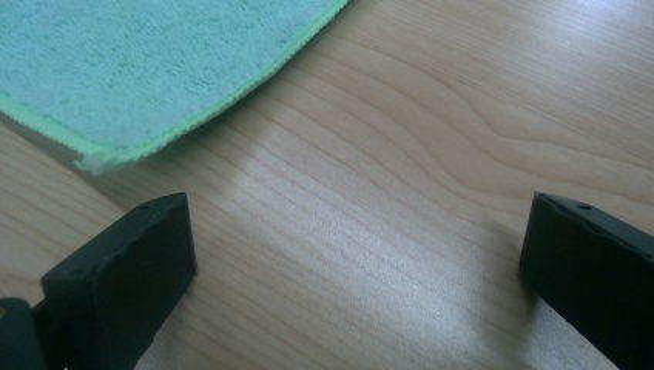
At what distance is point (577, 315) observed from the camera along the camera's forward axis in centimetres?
6.9

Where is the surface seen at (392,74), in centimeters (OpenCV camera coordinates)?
(2.5, -4.2, 12.8)

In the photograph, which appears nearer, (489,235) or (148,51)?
(489,235)

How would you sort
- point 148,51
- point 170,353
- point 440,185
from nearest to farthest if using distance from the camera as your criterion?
point 170,353
point 440,185
point 148,51

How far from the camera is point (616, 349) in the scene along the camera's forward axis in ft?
0.204

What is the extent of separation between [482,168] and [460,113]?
23mm

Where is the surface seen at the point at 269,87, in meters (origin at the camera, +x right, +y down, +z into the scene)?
(-0.022, -0.037, 0.126)

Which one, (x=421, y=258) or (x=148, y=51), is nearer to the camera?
(x=421, y=258)

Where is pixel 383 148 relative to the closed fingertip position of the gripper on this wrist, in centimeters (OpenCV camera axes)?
(1.1, -1.9, 0.2)

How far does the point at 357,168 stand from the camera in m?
0.111

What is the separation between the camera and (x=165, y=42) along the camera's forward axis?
0.433 feet

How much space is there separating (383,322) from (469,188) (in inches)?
1.99

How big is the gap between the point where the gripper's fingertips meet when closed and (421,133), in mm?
35

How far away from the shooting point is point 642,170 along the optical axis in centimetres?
11.0

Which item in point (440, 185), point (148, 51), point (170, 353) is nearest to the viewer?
point (170, 353)

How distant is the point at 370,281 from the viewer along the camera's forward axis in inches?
3.77

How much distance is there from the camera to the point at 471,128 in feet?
0.386

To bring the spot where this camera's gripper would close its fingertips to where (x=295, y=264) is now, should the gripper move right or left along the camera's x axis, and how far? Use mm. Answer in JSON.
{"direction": "left", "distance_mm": 18}

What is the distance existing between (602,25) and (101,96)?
20.0 centimetres

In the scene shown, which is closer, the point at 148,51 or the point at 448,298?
the point at 448,298

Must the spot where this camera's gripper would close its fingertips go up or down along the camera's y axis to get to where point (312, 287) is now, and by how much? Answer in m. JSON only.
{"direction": "down", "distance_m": 0.023}

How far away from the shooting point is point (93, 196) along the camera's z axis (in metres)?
0.107

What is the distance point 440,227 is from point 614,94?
8.8 cm

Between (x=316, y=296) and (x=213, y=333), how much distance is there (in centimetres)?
2.9

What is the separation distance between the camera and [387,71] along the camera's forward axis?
12.9 cm

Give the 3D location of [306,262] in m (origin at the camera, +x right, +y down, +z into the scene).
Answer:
(-0.006, 0.023, 0.098)

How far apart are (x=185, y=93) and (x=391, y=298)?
0.321ft
